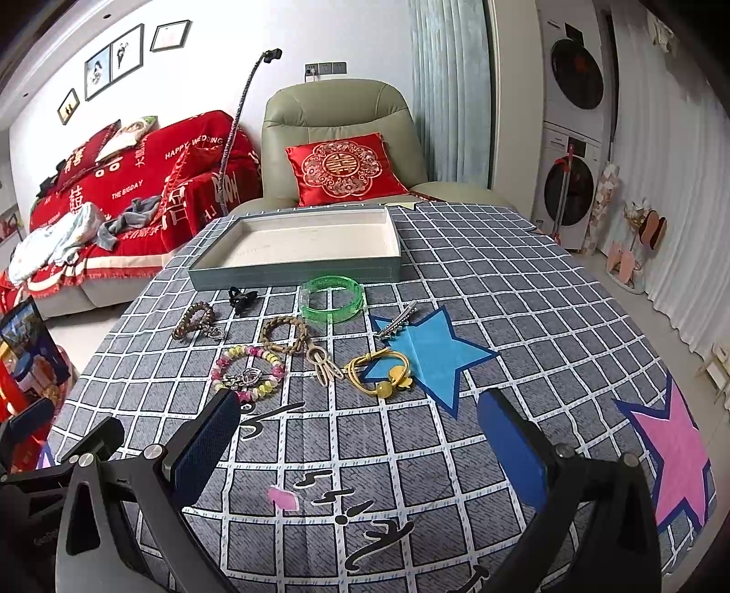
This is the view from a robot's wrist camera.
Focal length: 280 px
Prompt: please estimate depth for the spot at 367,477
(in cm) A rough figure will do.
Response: 16cm from the camera.

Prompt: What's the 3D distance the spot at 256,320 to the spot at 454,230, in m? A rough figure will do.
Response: About 0.38m apart.

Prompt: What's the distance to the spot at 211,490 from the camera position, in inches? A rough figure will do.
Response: Roughly 6in from the viewpoint.

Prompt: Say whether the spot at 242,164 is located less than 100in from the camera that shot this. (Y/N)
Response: Y

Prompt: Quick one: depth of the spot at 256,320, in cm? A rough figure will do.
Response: Its depth is about 30cm.

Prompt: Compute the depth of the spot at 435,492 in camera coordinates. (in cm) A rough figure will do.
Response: About 15cm from the camera.

